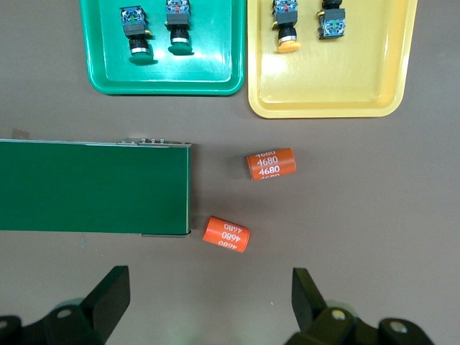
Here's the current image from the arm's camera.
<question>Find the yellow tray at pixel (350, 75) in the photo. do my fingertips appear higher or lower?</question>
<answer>Lower.</answer>
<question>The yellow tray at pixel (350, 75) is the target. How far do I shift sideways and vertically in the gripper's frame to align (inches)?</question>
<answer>8.7 inches right; 7.6 inches up.</answer>
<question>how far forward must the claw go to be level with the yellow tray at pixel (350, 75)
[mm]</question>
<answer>341 millimeters forward.</answer>
